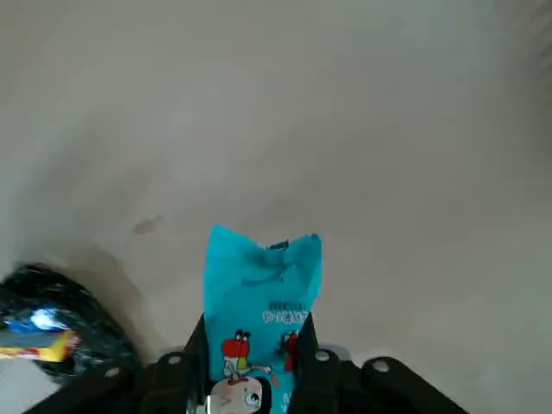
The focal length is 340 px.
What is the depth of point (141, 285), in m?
0.637
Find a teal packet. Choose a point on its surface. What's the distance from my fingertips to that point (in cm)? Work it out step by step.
Where the fingertips would meet: at (258, 325), depth ≈ 15.6 cm
Teal packet: at (261, 291), depth ≈ 13.7 cm
Forward = object depth − fingertip depth = 13.7 − 15.6 = -1.9 cm
Right of the fingertips ≈ 0.2 cm
Down from the fingertips ≈ -2.1 cm
Straight-line distance = √(forward² + right² + down²) = √((-1.9)² + 0.2² + (-2.1)²) = 2.8 cm
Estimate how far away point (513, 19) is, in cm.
33.2
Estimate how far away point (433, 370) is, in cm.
54.9
